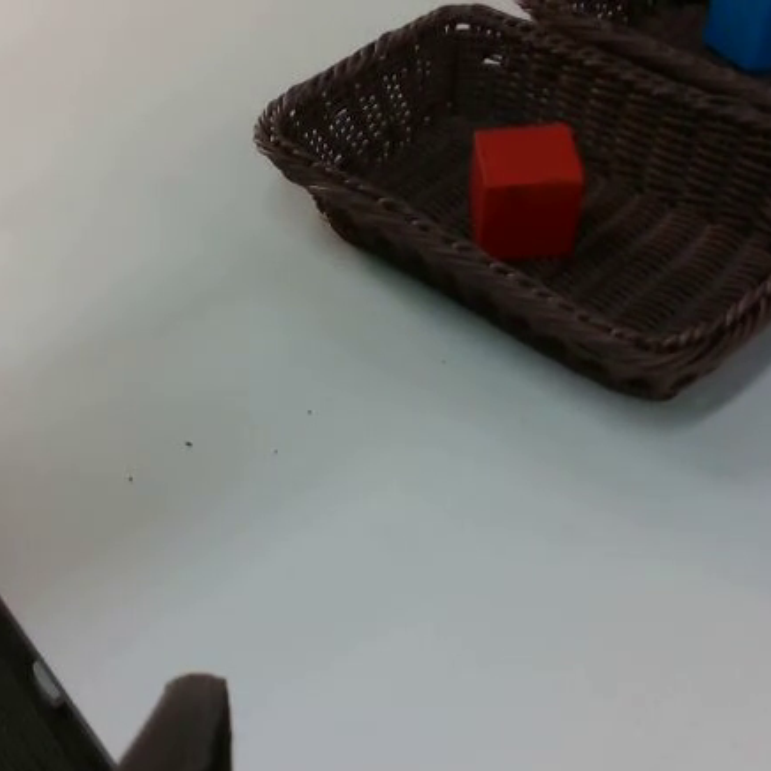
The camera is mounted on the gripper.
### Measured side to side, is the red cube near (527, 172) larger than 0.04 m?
yep

